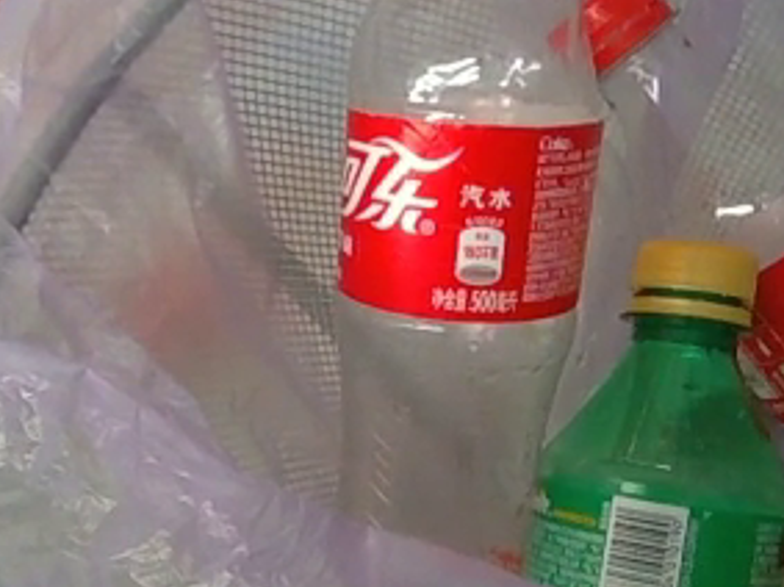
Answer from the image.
> What's the distance to the green bottle near x=660, y=488 from the camera position?
approx. 25.4cm
> What distance is there between the green bottle near x=660, y=488 and the larger red-label bottle near x=477, y=109?
approx. 9.8cm
> Work out how long the yellow cap near x=705, y=281 is.
approx. 2.8cm
> Ignore everything else; how wide is the yellow cap near x=705, y=281?
approx. 1.8cm
